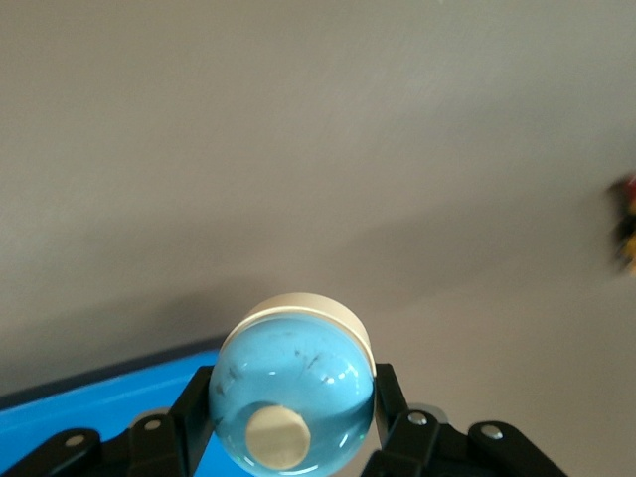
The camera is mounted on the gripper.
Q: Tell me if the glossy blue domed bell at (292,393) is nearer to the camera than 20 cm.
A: yes
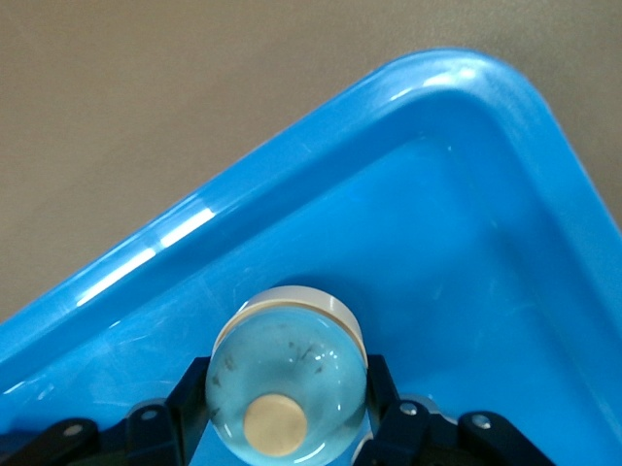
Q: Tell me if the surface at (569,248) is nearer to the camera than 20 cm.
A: yes
